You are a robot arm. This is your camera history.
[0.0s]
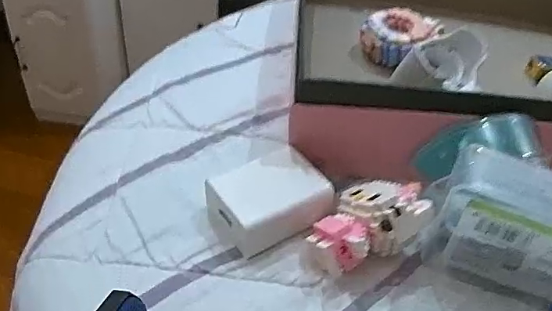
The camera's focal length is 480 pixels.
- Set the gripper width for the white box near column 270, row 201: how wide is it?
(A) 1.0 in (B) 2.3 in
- B
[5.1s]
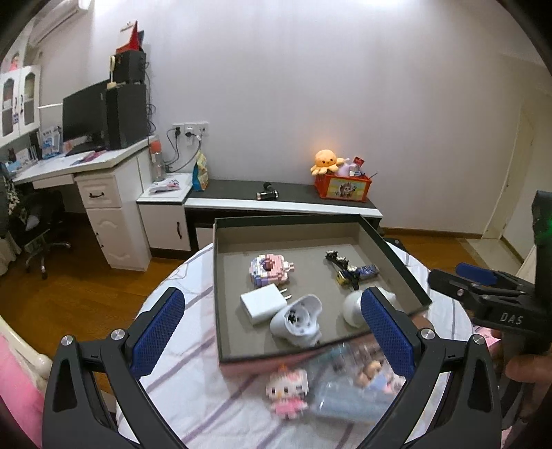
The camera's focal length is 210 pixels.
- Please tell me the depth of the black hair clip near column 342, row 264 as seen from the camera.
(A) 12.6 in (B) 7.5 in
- A
